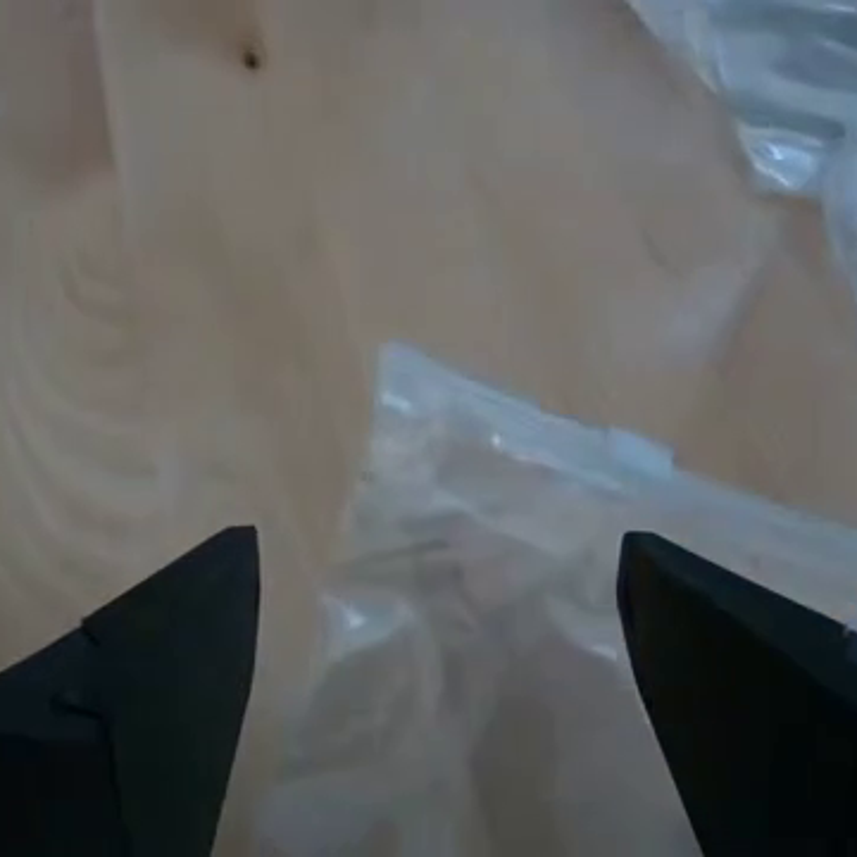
Self-check: in my camera frame, up or down to aim at the small bag located at (493, 593)? Answer: down
Along the line the hand is pointing, how far ahead of the fingertips does the small bag located at (493, 593) lie (inches)? Answer: approx. 1.1 inches
State whether the small bag located at (493, 593) appears left or right of the gripper. Answer: right
